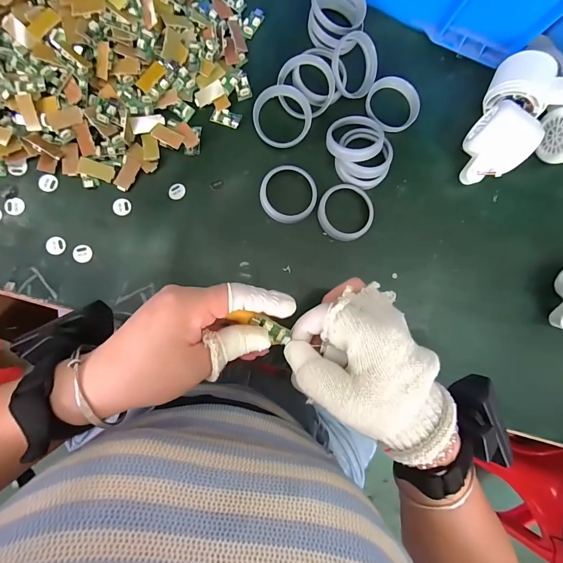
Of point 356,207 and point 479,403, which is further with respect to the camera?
point 356,207

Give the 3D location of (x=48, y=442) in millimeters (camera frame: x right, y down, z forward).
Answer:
(-139, 96, 199)

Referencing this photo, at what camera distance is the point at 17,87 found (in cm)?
30.7

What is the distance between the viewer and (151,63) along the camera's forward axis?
0.331 metres

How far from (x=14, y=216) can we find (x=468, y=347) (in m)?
0.473

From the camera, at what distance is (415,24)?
381 mm

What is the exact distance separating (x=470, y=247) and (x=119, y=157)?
0.382 meters

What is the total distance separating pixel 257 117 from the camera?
0.342 metres

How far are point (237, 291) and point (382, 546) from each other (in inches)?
7.45

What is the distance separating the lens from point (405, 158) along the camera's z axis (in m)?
0.375

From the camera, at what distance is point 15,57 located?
0.311m

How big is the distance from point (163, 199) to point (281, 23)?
0.233m

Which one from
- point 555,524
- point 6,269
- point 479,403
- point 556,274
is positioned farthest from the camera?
point 555,524

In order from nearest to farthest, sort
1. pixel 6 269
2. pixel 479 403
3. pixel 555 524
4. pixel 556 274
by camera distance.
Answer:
pixel 479 403
pixel 6 269
pixel 556 274
pixel 555 524

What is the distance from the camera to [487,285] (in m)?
0.376

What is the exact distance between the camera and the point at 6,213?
0.311m

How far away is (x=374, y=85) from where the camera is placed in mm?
367

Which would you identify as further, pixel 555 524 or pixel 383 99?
pixel 555 524

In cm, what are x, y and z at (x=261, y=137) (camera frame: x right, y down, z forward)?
(-2.1, -14.8, 34.4)

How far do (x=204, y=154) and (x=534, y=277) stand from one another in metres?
0.392

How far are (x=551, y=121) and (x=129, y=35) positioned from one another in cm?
45.2

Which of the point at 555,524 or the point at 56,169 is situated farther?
the point at 555,524

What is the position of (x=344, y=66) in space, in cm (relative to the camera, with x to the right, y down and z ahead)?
(7.0, -23.7, 36.9)
